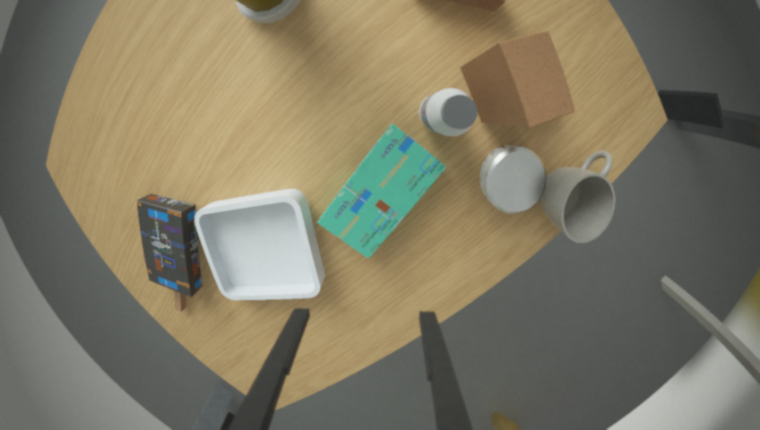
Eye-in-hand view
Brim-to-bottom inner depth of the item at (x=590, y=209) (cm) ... 7.2
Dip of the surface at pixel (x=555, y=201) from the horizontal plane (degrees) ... 88
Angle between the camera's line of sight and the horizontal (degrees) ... 70
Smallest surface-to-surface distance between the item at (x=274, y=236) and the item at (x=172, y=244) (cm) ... 2.1
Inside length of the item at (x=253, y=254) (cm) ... 15.5
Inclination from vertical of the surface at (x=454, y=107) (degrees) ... 90
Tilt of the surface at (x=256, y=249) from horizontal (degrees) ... 0
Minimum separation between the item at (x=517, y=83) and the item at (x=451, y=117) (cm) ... 2.4
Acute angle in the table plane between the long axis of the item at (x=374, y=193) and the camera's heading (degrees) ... 33
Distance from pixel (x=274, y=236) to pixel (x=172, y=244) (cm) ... 17.4
